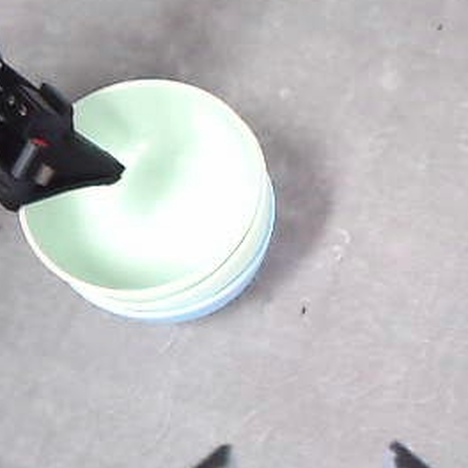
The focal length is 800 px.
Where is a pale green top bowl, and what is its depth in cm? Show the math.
Pixel: (149, 234)
Edge pixels: (99, 287), (201, 90)
Size in the image = sqrt((201 - 99)^2 + (287 - 90)^2) = 222 px
Actual size: about 12.6 cm
Depth = focal length * actual size / size in the image = 800 * 12.6 / 222 = 45.4 cm
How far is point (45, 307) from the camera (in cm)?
51.3
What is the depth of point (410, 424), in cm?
47.2
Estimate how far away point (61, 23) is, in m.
0.598
